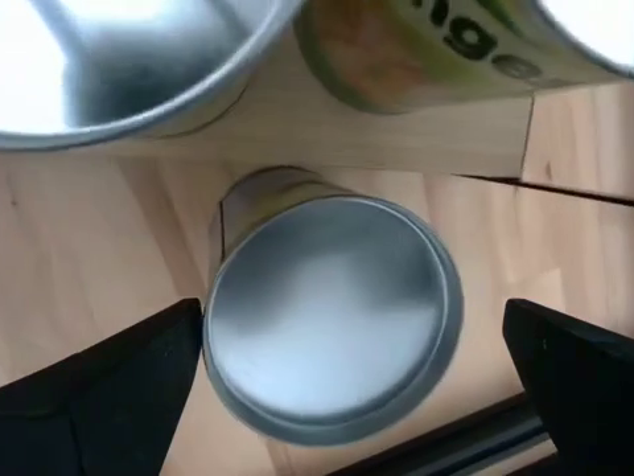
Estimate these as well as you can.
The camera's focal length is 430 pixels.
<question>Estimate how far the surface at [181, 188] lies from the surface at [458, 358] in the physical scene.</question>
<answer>16.8 centimeters</answer>
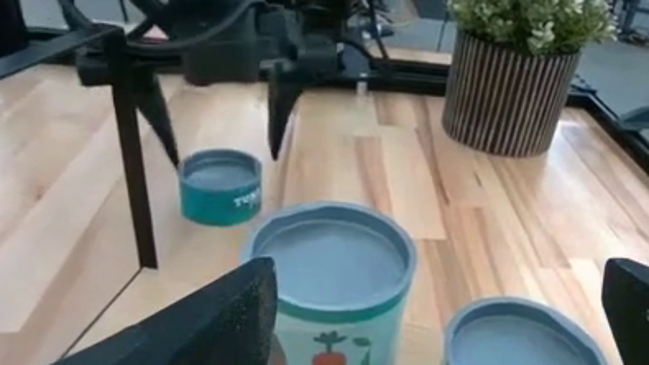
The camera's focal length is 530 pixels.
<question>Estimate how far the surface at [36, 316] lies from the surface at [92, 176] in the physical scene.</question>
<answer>16.0 centimeters</answer>
